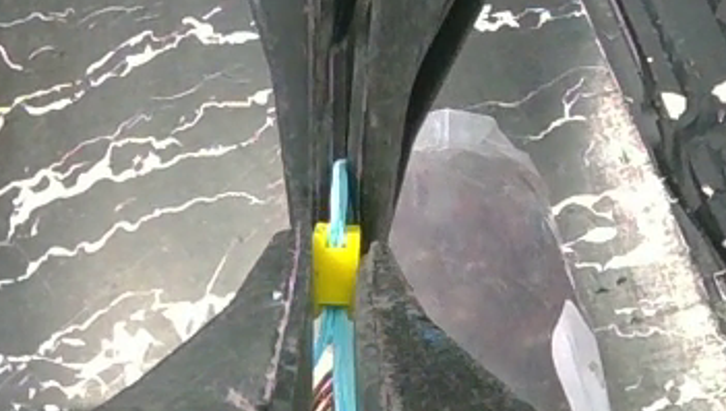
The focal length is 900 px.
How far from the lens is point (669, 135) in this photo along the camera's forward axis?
434mm

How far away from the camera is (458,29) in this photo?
0.15 meters

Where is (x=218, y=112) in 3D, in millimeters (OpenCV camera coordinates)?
(-79, -51, 483)

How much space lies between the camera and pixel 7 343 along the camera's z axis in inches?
18.41

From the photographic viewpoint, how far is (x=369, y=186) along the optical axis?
14.7 centimetres

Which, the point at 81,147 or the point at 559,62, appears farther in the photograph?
the point at 81,147

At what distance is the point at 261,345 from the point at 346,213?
52 millimetres

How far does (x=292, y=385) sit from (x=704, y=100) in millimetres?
391

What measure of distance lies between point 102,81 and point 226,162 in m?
0.10

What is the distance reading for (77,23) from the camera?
0.52 meters

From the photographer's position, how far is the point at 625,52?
451 mm

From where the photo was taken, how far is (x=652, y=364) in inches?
15.94

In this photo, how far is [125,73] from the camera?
502mm

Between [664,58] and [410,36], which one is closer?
[410,36]

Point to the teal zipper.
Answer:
(340, 372)

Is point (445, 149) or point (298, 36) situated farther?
point (445, 149)

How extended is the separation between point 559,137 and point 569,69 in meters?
0.04

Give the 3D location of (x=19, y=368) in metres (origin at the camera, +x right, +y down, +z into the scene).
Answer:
(-0.177, 0.084, 0.462)
